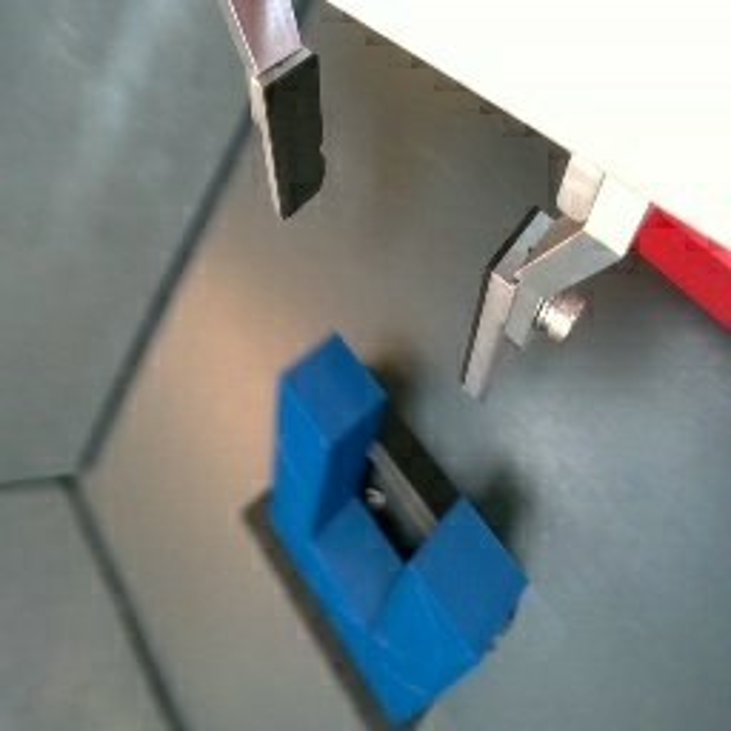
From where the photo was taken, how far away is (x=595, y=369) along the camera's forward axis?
20.5 cm

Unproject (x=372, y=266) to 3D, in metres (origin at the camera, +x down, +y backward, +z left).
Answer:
(-0.042, -0.257, -0.009)

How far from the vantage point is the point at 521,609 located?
215mm

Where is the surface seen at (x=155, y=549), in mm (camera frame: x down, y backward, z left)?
(102, -326, 149)

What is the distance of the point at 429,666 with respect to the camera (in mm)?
158

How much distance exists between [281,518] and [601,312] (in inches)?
6.74

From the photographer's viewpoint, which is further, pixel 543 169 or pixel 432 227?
pixel 432 227

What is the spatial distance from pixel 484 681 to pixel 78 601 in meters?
0.294

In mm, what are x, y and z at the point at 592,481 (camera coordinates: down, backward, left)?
(40, -204, -108)

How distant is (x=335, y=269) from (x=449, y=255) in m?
0.069

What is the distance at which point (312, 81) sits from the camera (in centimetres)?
14.5

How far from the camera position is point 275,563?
0.768 ft

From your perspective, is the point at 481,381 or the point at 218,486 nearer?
the point at 481,381

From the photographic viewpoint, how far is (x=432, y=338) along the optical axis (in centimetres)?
24.0

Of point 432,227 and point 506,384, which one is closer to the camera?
point 506,384

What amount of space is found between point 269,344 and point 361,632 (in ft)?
0.478

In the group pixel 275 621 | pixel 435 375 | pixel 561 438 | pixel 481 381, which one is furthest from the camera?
pixel 275 621

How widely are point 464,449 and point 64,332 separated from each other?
11.35 inches

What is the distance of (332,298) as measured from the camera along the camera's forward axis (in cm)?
26.8

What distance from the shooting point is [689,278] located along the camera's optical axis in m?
0.176

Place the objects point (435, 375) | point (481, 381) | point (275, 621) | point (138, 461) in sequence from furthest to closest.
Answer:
point (138, 461)
point (275, 621)
point (435, 375)
point (481, 381)

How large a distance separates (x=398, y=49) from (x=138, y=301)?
22.0 centimetres

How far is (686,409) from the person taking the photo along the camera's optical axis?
18.9cm
